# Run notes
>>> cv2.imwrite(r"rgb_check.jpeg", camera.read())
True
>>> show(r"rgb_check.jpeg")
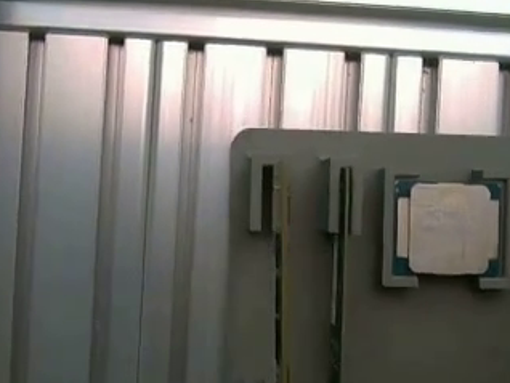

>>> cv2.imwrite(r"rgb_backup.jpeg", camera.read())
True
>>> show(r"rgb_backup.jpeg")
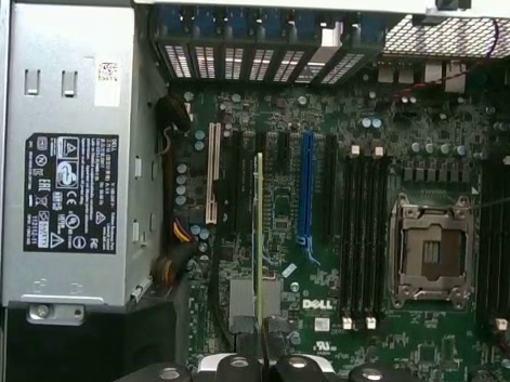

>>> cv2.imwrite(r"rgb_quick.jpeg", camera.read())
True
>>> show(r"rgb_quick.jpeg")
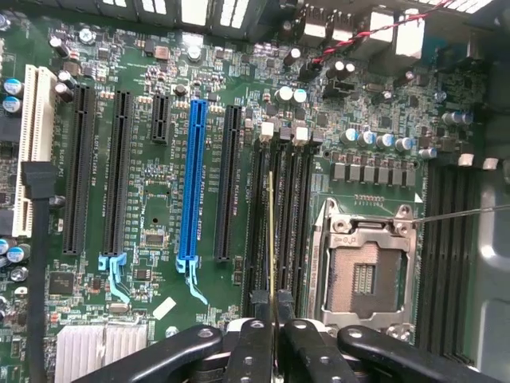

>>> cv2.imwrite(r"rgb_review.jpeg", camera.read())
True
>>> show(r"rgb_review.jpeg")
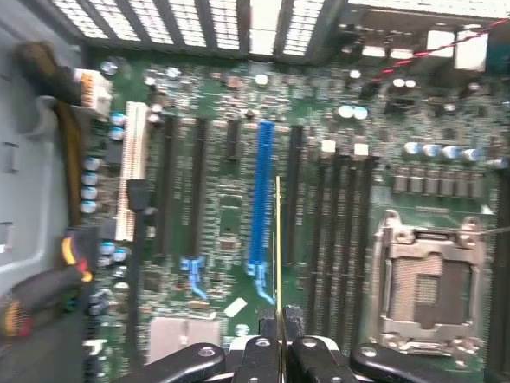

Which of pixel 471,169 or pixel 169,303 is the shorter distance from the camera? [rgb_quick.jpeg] Pixel 169,303.
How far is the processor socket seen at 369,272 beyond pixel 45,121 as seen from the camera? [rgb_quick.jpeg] 4.9 centimeters.
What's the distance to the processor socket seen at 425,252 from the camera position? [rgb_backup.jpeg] 38.6 centimeters.
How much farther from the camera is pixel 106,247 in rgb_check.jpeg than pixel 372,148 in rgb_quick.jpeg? 10.5 centimeters.
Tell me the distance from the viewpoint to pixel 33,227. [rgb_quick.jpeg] 15.2 centimeters.
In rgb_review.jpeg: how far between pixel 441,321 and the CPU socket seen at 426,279 3.0 centimeters.
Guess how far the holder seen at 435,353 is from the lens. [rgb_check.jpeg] 31.5 centimeters.
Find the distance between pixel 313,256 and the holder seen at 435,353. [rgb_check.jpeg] 7.8 centimeters.
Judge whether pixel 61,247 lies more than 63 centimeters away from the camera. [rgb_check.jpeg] No.
